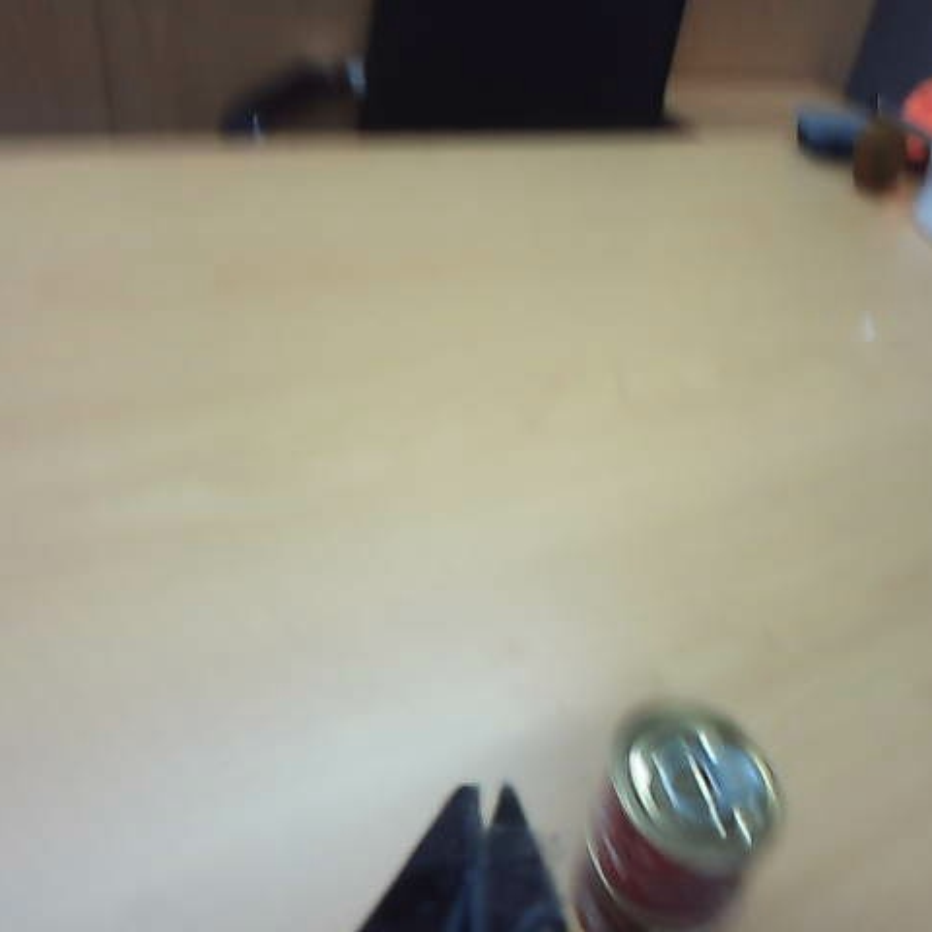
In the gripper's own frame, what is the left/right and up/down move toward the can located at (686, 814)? 4.3 cm right / 14.5 cm down
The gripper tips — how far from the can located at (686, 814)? 19.4 cm
